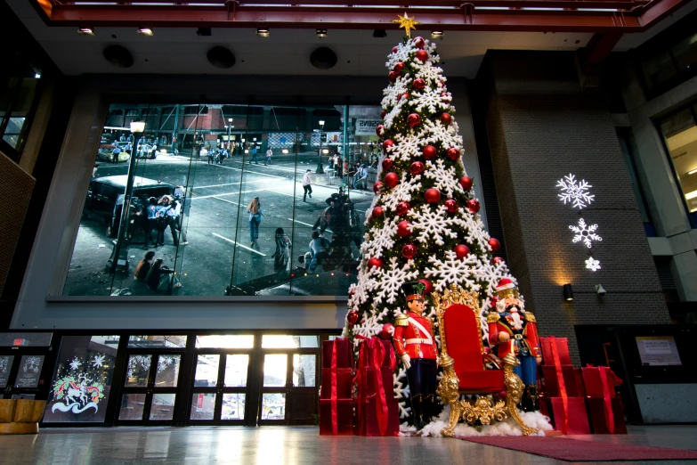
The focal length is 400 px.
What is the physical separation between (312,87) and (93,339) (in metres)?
8.65

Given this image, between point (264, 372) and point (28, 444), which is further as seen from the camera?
point (264, 372)

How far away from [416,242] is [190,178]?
846cm

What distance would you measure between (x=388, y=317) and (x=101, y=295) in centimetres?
825

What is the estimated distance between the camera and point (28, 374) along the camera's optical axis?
886cm

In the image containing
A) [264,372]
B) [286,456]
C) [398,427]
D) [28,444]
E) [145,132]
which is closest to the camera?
[286,456]

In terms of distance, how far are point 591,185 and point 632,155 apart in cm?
387

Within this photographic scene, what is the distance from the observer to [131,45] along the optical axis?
10.5 meters

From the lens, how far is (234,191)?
11008 mm

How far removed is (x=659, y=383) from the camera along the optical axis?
696 cm

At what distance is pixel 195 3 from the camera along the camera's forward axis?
8898 millimetres

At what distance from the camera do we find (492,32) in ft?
32.9

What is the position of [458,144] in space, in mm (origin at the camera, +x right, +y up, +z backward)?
(1471, 1169, -5320)

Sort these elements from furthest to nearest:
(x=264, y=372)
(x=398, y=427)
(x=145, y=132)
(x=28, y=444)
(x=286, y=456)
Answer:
(x=145, y=132), (x=264, y=372), (x=398, y=427), (x=28, y=444), (x=286, y=456)

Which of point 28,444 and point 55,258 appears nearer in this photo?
point 28,444

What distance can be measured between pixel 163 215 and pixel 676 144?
13.9 meters

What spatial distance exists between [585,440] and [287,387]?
750cm

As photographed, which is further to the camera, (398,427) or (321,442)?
(398,427)

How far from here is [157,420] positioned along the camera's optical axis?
29.1 feet

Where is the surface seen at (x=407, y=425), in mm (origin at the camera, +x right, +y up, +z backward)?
(552, -1812, -3752)

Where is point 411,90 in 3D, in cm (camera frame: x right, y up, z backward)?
(88, 198, -555)

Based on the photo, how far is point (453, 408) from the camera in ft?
11.3

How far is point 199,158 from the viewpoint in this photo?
37.2 feet
